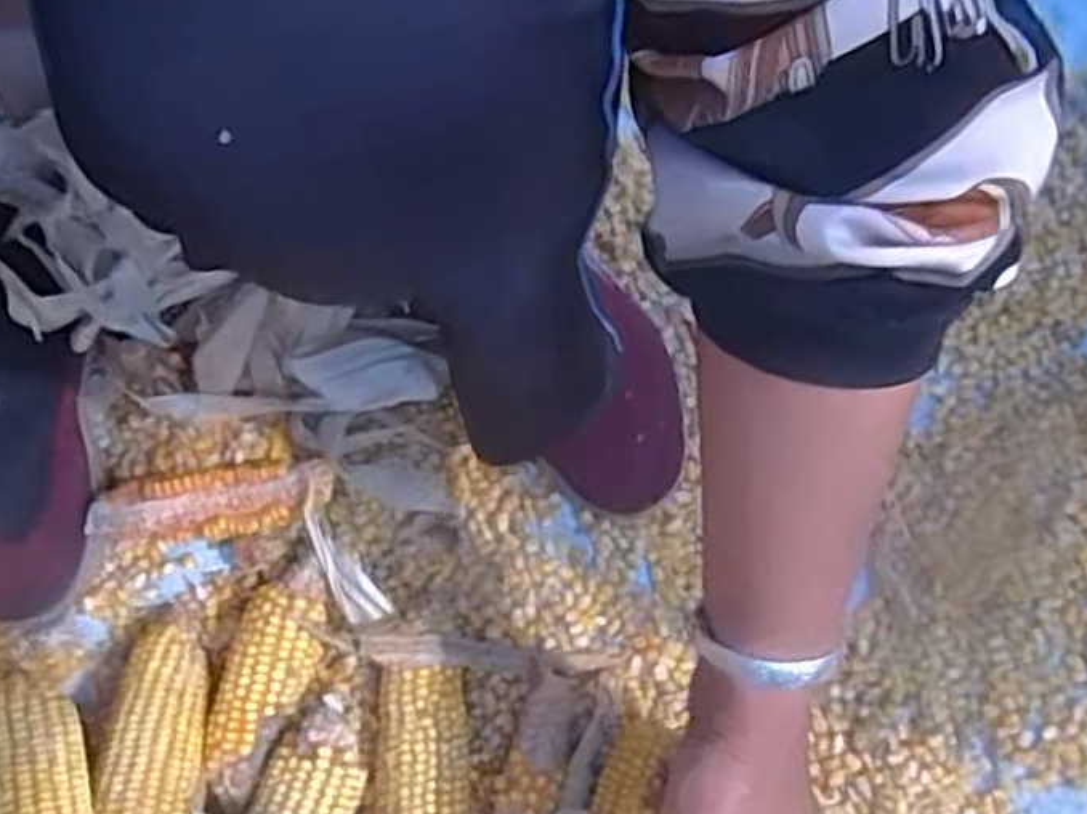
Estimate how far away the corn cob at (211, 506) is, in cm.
62.5
